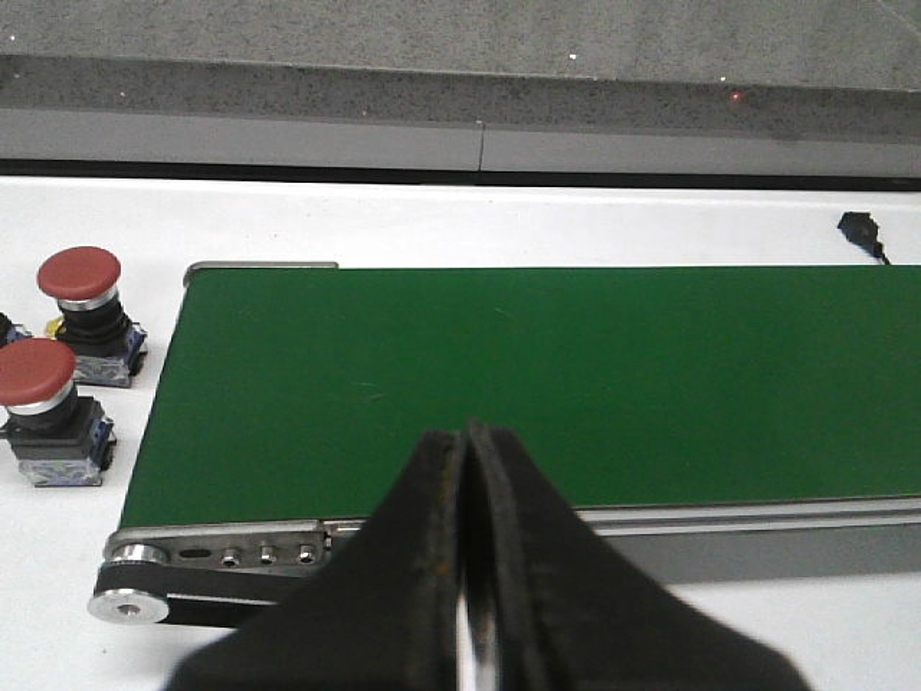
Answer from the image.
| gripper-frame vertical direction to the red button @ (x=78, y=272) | down |
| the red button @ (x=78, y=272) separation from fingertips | 314 mm |
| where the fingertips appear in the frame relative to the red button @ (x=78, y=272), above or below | below |
